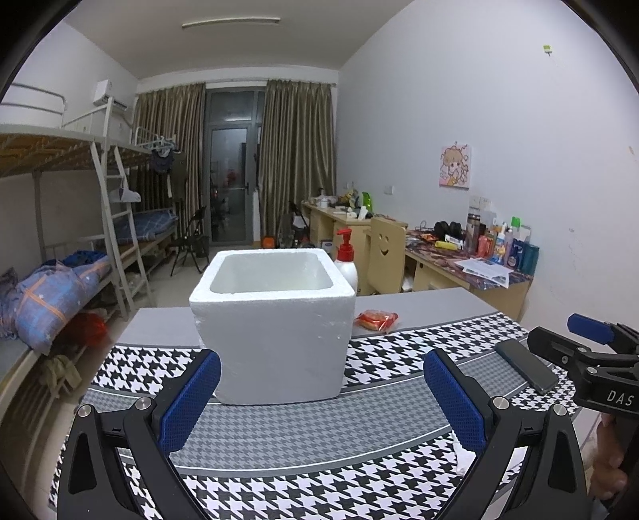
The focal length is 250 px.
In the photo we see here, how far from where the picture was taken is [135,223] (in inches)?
99.66

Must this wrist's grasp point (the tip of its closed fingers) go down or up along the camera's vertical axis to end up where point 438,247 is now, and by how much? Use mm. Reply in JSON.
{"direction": "up", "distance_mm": 201}

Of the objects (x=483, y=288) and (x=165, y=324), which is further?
(x=483, y=288)

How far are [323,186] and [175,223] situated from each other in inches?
91.88

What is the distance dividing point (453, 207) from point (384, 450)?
1636mm

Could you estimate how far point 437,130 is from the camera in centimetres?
144.4

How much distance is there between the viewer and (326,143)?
3.453 metres

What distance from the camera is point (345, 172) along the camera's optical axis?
3.282 metres

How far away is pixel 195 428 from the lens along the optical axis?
9.23 inches

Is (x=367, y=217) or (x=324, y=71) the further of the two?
(x=324, y=71)

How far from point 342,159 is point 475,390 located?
371.6 cm

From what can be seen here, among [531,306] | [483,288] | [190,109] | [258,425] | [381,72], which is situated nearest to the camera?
[258,425]

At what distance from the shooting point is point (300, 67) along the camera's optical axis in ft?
9.381

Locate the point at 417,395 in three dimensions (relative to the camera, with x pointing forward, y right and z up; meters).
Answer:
(0.309, 0.140, -0.170)

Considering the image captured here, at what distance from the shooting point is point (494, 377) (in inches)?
12.76

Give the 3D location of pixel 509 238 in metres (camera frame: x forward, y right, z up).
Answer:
(0.978, 0.967, 0.207)

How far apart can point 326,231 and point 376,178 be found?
2.646ft

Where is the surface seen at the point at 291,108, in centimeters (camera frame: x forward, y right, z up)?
(310.8, -45.2, 260.3)

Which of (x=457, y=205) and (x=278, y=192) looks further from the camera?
(x=278, y=192)

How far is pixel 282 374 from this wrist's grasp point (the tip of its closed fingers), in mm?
167

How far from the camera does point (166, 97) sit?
96.94 inches

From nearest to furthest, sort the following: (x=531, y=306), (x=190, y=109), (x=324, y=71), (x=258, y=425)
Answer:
(x=258, y=425)
(x=531, y=306)
(x=190, y=109)
(x=324, y=71)

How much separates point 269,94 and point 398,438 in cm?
413.2

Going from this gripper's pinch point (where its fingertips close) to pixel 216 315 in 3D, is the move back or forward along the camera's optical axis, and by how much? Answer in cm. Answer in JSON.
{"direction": "forward", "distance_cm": 9.7}

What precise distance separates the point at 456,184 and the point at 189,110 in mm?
3686

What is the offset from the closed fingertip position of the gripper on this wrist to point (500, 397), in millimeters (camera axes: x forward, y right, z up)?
(-67, 65, -8)

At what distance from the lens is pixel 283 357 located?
262mm
